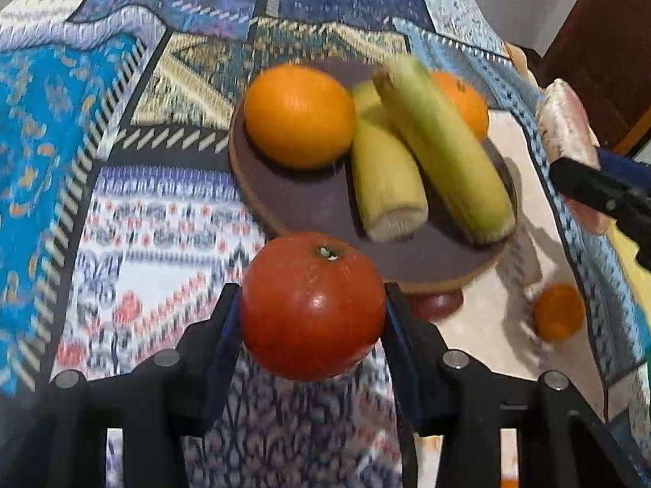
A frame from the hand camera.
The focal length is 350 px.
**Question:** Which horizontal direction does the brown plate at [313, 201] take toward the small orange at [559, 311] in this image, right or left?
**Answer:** Right

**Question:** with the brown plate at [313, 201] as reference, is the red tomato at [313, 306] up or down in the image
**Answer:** Down

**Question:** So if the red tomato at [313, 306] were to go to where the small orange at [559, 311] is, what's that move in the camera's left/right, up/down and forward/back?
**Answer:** Right: 6in, down: 2in, forward: 3in

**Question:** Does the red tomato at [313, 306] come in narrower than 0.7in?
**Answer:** No

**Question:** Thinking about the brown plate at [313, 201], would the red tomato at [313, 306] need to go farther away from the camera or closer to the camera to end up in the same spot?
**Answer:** Farther

